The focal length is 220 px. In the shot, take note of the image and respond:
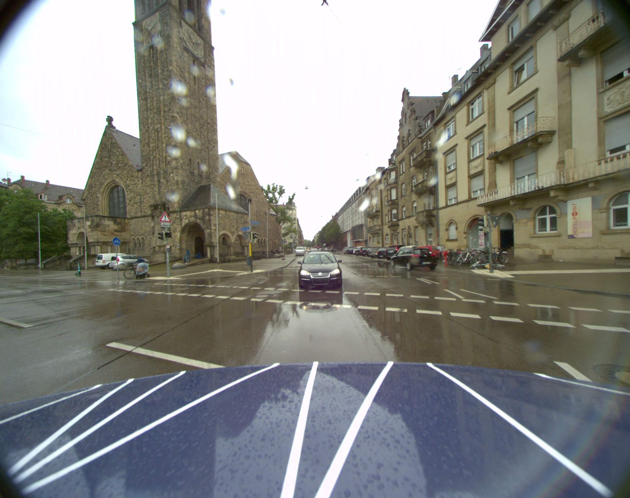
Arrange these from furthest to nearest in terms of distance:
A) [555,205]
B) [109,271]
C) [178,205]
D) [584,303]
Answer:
[178,205]
[109,271]
[555,205]
[584,303]

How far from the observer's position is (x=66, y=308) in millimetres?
7340

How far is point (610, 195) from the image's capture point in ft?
36.8

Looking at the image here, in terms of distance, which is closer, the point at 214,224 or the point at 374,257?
the point at 214,224

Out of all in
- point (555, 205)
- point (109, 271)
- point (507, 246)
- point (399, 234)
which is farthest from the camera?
point (399, 234)

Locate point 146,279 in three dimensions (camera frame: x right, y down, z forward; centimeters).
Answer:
(-1193, 197, 1551)

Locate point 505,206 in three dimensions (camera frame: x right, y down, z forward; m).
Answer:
(14.68, -3.46, 17.16)

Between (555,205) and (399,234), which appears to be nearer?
(555,205)

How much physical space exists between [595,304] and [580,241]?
351 cm

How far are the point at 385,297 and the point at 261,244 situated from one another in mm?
41652

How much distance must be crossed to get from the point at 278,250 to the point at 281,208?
26.1 m

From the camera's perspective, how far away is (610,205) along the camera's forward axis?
11.4 m

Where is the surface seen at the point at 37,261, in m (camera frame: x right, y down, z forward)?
(-42.55, 1.54, 33.74)

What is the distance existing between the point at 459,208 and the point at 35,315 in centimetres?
2854

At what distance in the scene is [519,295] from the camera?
52.9 ft

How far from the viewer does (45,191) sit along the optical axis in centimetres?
5883

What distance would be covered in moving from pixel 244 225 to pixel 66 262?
824 inches

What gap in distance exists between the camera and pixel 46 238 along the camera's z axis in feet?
113

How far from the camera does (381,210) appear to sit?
44586 millimetres

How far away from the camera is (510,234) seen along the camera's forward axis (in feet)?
58.8

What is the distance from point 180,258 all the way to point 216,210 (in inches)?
320

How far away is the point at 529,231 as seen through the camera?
15.5 m

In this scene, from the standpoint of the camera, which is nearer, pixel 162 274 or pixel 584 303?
pixel 584 303
